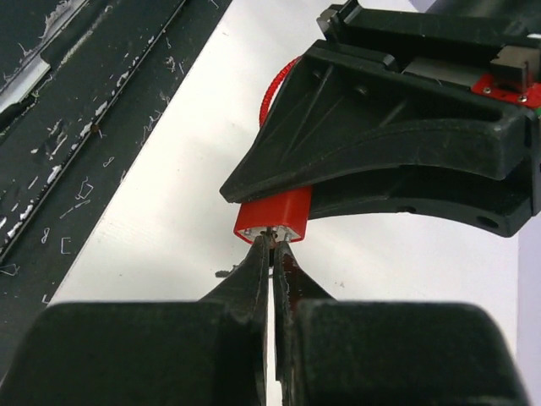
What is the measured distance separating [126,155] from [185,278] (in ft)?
0.416

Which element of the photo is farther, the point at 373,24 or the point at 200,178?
the point at 200,178

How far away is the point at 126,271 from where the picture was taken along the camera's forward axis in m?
0.274

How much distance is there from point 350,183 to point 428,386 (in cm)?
12.9

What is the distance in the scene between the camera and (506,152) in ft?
0.300

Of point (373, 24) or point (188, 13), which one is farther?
point (188, 13)

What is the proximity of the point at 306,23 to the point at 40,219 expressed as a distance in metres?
0.401

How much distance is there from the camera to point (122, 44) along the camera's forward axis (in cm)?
30.8

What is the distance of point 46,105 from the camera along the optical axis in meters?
0.265

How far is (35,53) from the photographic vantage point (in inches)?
10.42

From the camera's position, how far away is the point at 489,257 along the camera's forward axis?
0.598 meters

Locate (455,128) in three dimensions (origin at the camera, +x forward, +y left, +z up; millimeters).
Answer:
(93, -51, 22)

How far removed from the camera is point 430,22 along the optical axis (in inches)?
4.46

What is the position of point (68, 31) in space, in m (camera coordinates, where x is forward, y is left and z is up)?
(0.283, 0.178, 0.152)

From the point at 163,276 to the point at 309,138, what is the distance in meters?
0.206

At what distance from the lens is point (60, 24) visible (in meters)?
0.279

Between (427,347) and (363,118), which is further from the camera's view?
(363,118)
